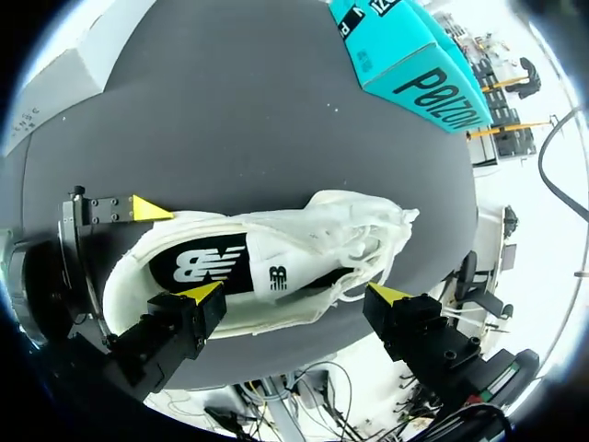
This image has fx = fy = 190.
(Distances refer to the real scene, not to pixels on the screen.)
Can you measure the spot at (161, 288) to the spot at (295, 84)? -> 0.269 metres
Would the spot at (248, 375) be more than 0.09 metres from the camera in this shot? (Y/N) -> Y
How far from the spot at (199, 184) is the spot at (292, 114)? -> 0.133 metres
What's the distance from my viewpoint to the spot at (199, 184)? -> 0.173 metres
